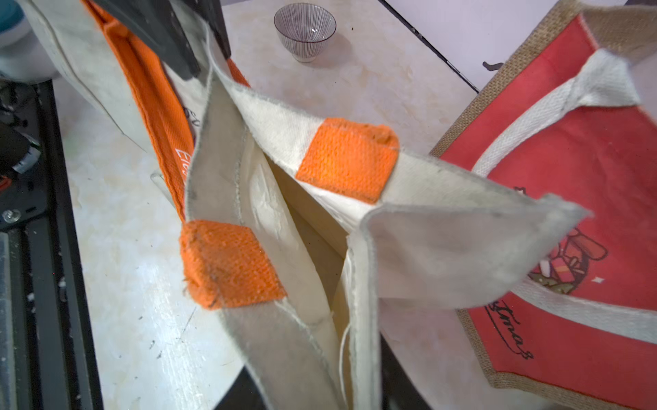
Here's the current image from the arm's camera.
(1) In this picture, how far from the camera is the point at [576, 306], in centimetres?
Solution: Maybe 16.1cm.
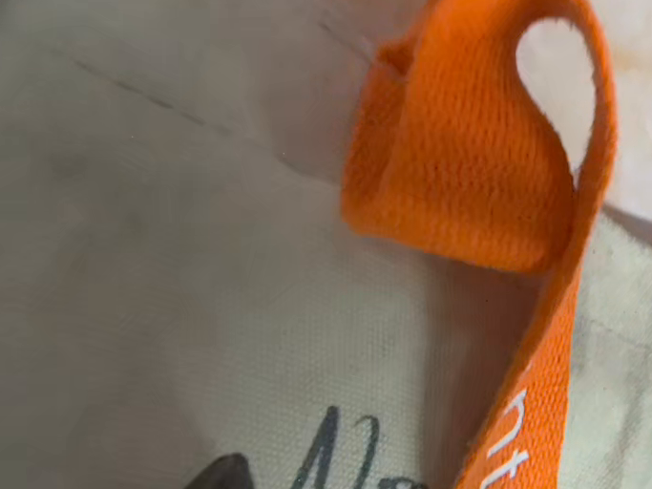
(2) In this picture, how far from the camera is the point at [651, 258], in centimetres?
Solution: Maybe 15.6cm.
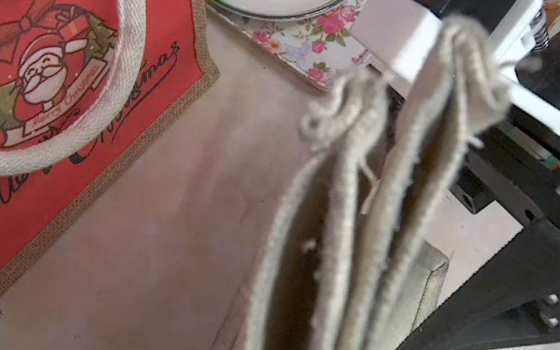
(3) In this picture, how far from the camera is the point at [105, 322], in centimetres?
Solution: Maybe 35.4cm.
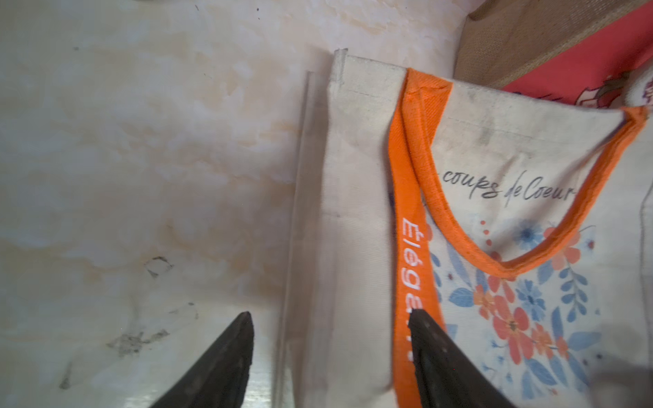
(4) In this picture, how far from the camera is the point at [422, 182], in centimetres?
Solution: Maybe 18.3cm.
